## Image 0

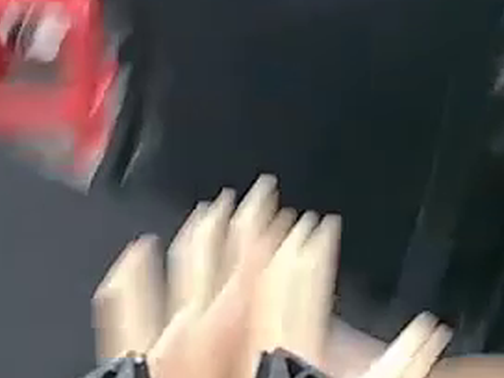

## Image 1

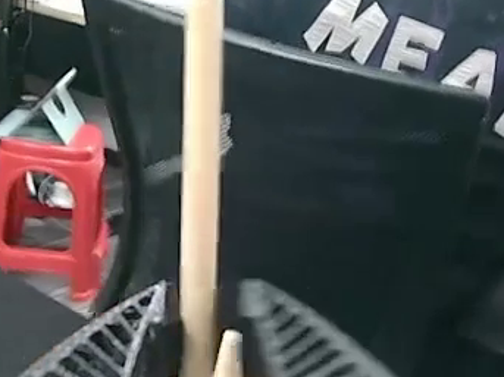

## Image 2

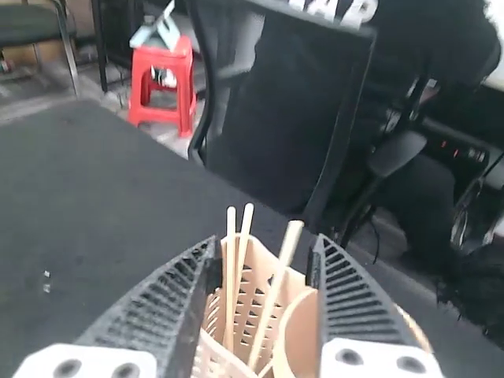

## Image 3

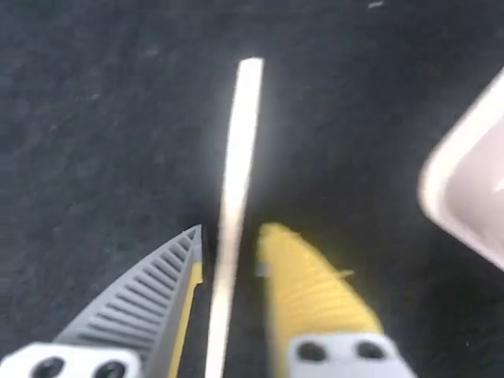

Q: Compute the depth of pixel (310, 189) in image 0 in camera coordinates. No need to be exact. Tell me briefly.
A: Looks like 80 cm.
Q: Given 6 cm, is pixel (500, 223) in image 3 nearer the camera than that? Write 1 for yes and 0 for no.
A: 0
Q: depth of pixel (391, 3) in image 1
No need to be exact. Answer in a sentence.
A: The depth is 64 cm.
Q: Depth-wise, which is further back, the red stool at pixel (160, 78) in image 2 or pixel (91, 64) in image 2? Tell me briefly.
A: Looks like pixel (91, 64) in image 2.
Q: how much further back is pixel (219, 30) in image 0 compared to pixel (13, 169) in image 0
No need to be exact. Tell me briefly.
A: Close to 17 cm.
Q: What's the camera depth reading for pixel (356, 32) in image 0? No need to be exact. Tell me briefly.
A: About 70 cm from the camera.
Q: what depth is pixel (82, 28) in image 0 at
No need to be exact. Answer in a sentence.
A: Pixel (82, 28) in image 0 sits about 184 cm away.
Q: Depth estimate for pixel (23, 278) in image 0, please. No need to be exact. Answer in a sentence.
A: I'd estimate 50 cm.
